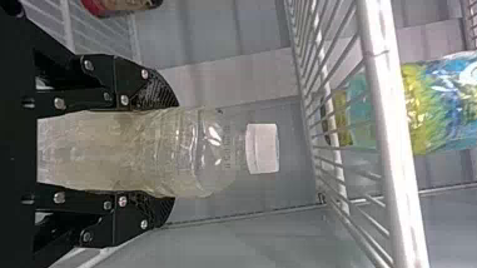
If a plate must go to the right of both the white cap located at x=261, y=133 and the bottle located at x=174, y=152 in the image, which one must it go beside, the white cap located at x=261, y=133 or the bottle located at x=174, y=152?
the white cap

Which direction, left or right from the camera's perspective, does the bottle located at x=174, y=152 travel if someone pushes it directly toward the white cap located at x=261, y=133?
right

